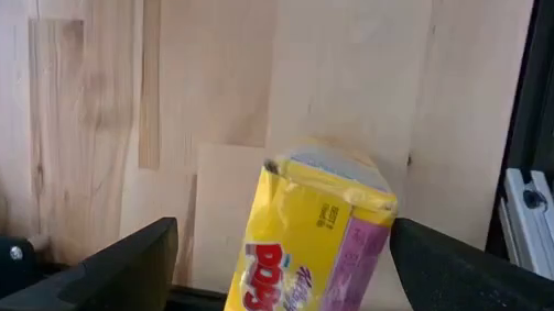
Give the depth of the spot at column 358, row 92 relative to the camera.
Estimated at 22.5 cm.

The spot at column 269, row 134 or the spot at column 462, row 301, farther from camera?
I'd go with the spot at column 269, row 134.

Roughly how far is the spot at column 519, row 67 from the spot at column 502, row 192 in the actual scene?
7.3 cm

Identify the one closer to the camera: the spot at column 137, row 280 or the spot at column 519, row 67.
The spot at column 137, row 280.

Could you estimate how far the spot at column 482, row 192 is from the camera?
Estimated at 22.3 cm.

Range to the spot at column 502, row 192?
Looks like 21.9 cm.

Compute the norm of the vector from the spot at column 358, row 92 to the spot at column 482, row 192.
Somewhere around 9.7 cm.

